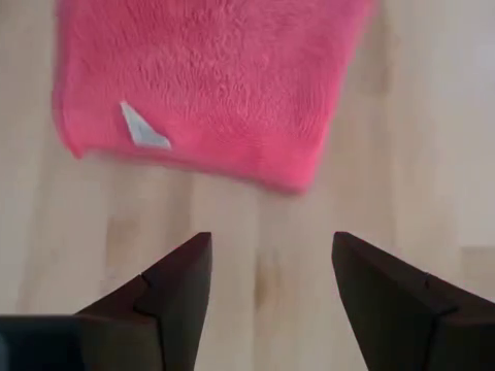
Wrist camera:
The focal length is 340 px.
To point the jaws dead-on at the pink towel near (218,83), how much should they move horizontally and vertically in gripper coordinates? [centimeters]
Shift 2.9 centimeters to the left and 4.2 centimeters up.

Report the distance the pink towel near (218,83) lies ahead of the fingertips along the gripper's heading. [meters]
About 0.133 meters.

